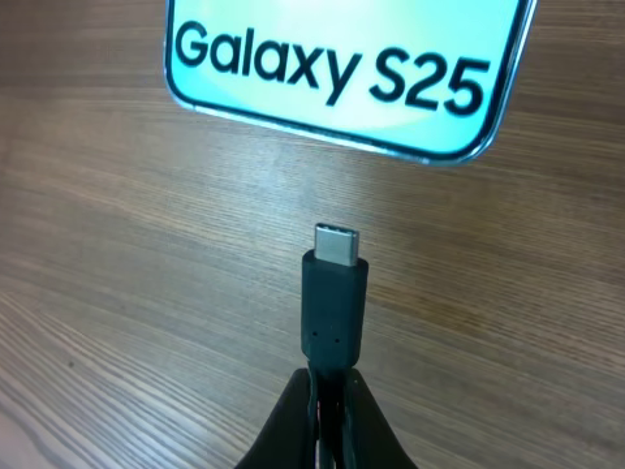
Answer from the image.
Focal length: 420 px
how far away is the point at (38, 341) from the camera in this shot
about 43.7 centimetres
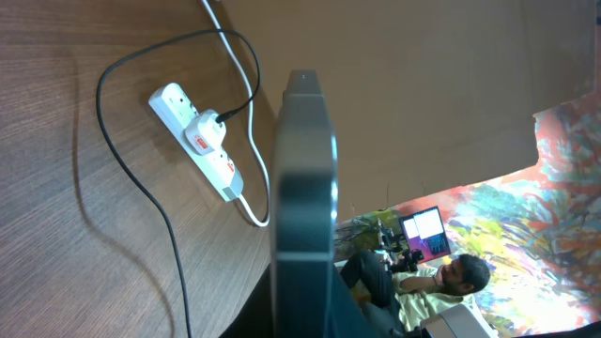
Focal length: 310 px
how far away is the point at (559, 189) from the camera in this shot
about 233.8 centimetres
